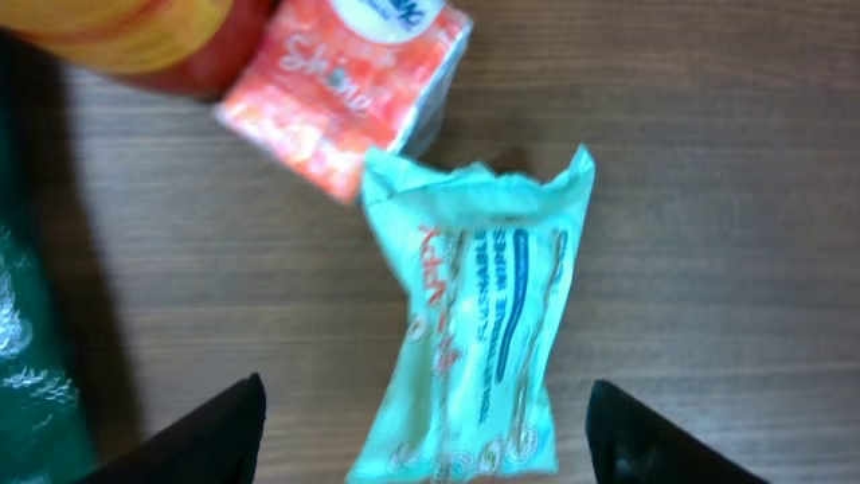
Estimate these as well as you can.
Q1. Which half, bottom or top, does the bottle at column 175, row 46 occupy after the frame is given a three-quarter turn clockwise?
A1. bottom

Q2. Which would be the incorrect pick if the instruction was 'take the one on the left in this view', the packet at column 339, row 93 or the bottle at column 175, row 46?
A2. the packet

